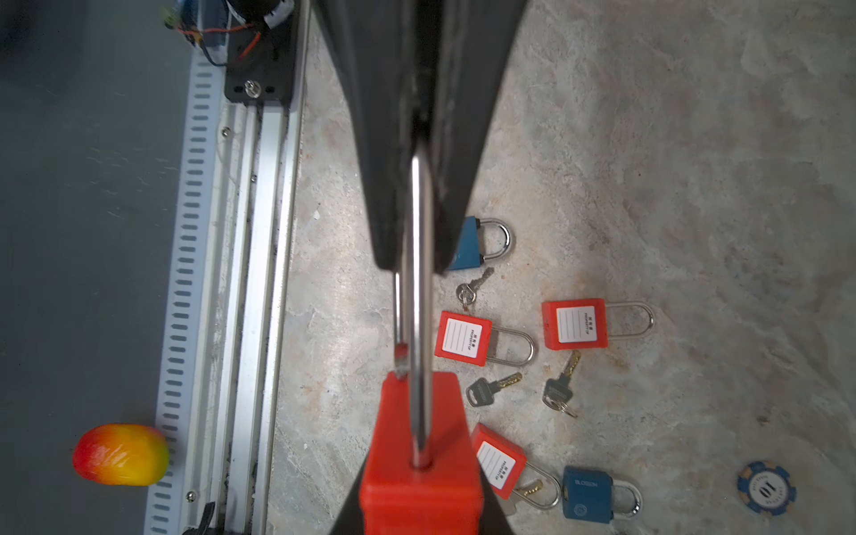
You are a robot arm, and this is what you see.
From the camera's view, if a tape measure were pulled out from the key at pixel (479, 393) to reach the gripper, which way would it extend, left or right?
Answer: left
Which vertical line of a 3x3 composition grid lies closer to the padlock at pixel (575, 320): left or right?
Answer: right
